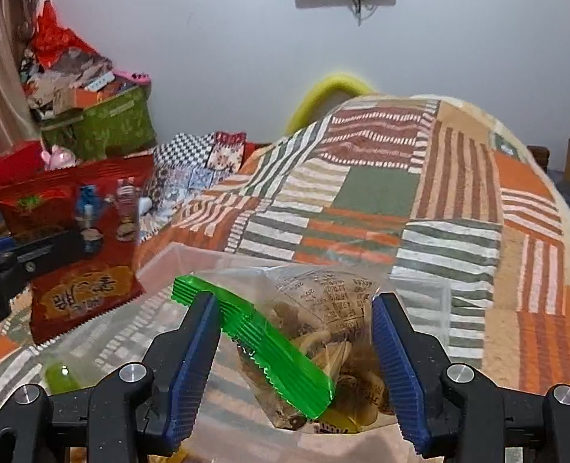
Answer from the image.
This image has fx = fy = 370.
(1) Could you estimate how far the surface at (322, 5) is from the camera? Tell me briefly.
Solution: Approximately 131.9 cm.
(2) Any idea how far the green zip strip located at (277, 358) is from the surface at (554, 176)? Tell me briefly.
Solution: Around 160.6 cm, point to point.
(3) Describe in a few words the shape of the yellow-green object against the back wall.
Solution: Curved, like an arch
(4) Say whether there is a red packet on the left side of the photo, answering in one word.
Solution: Yes
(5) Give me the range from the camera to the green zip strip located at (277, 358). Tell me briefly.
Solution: The depth is 11.6 cm.
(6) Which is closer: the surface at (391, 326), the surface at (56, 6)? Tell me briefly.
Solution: the surface at (391, 326)
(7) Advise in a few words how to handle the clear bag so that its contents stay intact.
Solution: Grip gently, without crushing it
